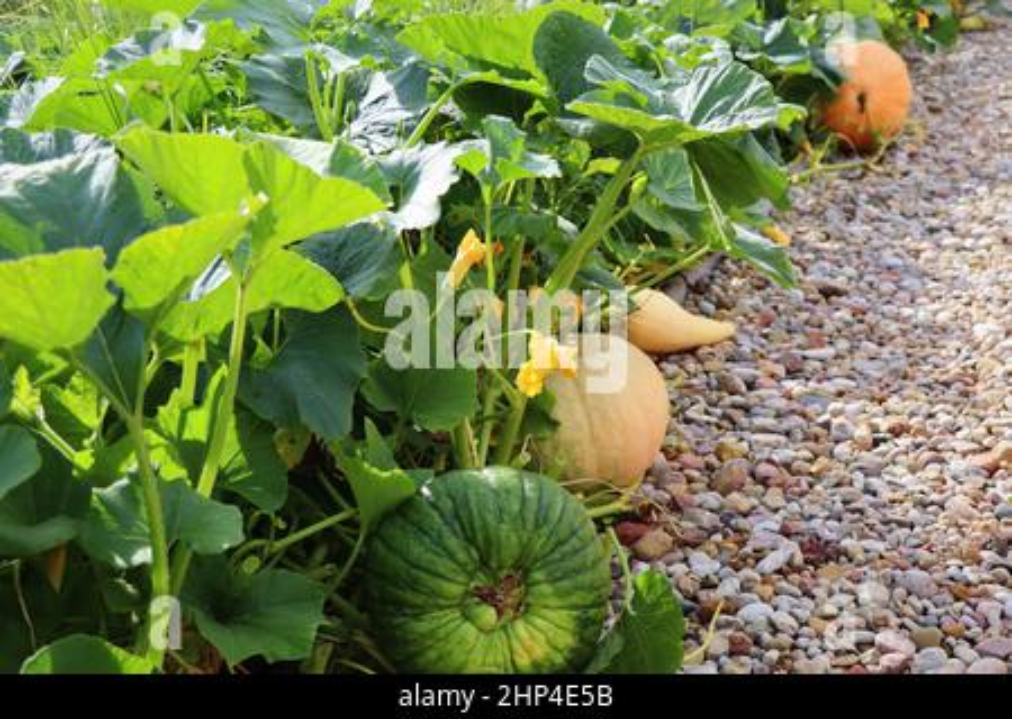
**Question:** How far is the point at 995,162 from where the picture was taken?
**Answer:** ~489.9 cm.

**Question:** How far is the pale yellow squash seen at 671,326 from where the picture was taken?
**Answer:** ~362.0 cm.

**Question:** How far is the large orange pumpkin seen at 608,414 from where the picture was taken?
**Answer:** ~307.7 cm.

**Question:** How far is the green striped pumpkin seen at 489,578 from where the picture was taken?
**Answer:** ~259.7 cm.

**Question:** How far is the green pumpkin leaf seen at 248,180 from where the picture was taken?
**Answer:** ~222.4 cm.

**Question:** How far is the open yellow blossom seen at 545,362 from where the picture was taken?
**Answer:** ~267.0 cm.

